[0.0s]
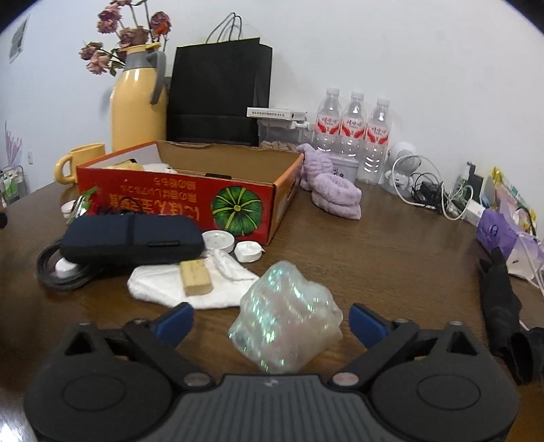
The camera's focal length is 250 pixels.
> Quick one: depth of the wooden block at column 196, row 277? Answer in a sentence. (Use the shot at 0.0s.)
The camera sees the wooden block at column 196, row 277 at a depth of 19.5 centimeters.
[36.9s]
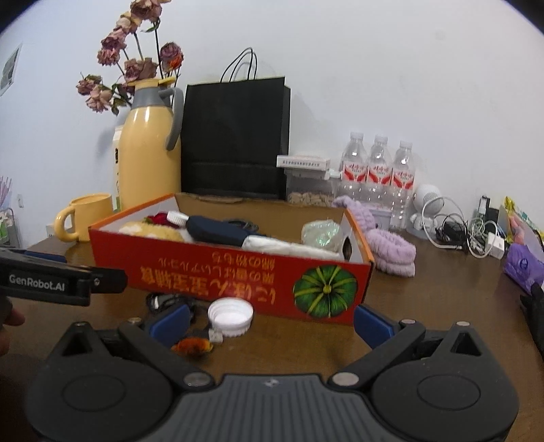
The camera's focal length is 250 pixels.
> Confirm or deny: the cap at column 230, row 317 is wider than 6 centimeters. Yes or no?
No
